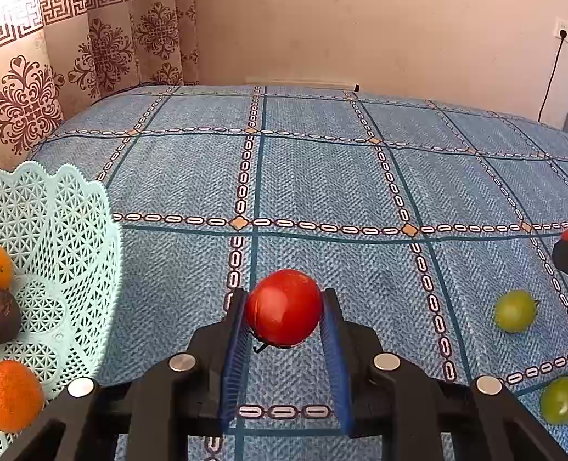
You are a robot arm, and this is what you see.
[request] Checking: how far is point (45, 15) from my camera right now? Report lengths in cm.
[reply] Around 32.2 centimeters
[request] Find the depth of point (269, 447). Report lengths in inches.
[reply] Around 5.3 inches
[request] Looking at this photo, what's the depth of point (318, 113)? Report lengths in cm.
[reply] Around 38.6 centimeters
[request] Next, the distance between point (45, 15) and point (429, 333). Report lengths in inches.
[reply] Around 23.1 inches
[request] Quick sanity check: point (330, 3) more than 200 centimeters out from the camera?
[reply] No
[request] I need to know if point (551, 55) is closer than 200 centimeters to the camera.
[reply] Yes
